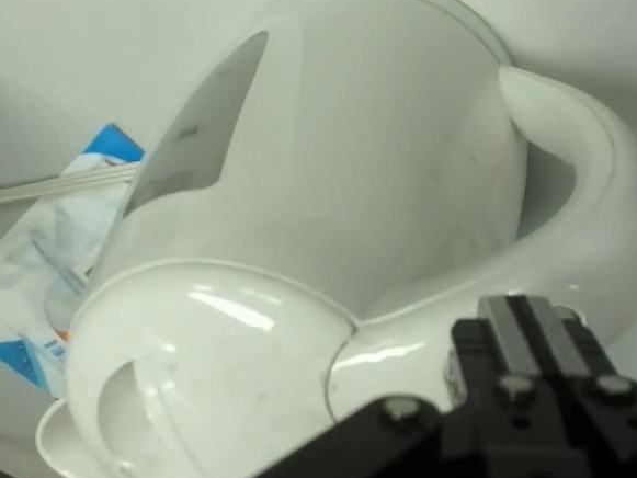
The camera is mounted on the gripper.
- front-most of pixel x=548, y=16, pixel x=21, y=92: pixel x=548, y=16
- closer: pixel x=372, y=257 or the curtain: no curtain in this image
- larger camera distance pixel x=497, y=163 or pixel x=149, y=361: pixel x=497, y=163
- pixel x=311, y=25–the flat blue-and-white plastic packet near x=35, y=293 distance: 301 mm
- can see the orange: no
